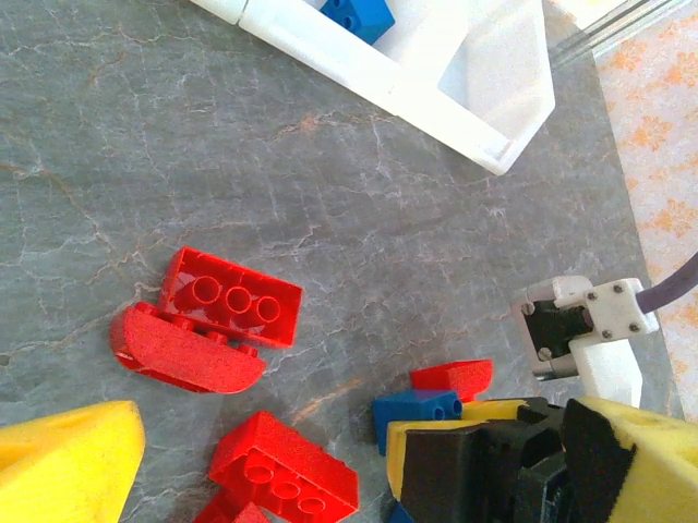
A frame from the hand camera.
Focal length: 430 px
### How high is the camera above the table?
The camera is 21.1 cm above the table.

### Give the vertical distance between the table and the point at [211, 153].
Relative to the table, the height of the point at [211, 153] is 0.0 cm.

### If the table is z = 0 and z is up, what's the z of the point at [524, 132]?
Relative to the table, the height of the point at [524, 132] is 5.7 cm.

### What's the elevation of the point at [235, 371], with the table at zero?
Relative to the table, the height of the point at [235, 371] is 3.2 cm.

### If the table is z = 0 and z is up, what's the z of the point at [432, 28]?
The point at [432, 28] is 6.8 cm above the table.

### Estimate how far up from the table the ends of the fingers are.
The fingertips are 13.2 cm off the table.

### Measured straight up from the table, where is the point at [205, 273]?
The point at [205, 273] is 1.7 cm above the table.

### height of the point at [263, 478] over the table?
The point at [263, 478] is 2.1 cm above the table.

